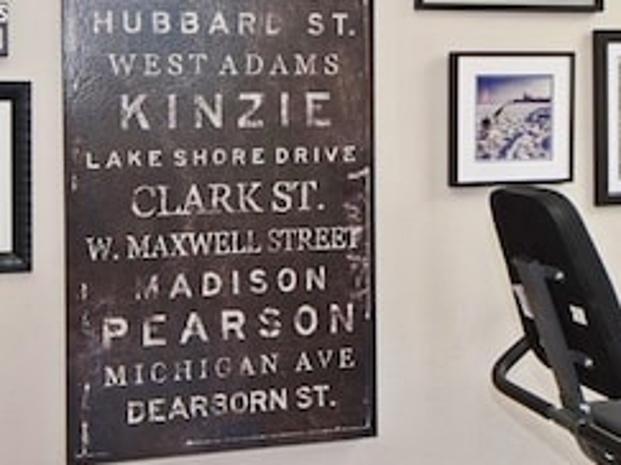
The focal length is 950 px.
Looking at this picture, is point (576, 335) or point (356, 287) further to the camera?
point (356, 287)

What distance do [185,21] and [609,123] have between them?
1.17m

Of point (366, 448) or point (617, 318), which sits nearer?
point (617, 318)

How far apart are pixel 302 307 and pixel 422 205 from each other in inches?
16.0

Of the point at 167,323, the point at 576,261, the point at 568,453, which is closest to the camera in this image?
the point at 576,261

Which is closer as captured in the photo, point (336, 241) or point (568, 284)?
point (568, 284)

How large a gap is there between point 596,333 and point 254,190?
2.78 ft

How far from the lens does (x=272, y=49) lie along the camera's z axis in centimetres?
228

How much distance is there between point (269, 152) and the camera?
231 cm

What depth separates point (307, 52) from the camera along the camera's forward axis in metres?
2.31

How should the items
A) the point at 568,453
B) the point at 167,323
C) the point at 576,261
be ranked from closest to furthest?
the point at 576,261 → the point at 167,323 → the point at 568,453

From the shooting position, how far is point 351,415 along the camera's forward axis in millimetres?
2460

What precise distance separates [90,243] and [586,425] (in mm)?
1130

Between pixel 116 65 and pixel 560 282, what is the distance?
108 cm

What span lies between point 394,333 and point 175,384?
22.7 inches

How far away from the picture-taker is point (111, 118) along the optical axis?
2.18 m

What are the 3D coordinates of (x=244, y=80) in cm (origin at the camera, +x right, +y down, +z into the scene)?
(-16, -37, 227)

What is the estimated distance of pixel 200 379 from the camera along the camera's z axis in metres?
2.33

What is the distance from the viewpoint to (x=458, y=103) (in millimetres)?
2435

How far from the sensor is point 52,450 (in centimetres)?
225

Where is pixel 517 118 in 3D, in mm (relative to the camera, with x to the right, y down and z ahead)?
(531, -300, 2500)

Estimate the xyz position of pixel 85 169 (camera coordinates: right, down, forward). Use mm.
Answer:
(-525, -146, 2171)

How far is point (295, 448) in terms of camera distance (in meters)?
2.44
